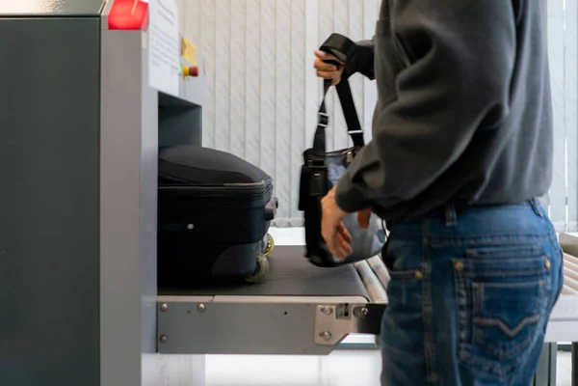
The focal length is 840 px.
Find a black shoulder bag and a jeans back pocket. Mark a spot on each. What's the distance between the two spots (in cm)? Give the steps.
Black shoulder bag: pixel (331, 173), depth ≈ 212.4 cm
Jeans back pocket: pixel (500, 305), depth ≈ 153.7 cm
Gap across the image ≈ 37.8 cm
Depth gap = 212.4 - 153.7 = 58.7 cm
Straight-line distance = √(gap across the image² + depth gap²) = √(37.8² + 58.7²) = 69.8 cm
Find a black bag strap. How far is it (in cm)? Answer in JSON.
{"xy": [343, 95], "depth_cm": 214.9}
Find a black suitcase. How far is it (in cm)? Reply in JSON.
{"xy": [212, 217], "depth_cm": 202.5}
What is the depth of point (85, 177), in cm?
181.5
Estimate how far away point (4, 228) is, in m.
1.84
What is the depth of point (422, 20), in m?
1.49
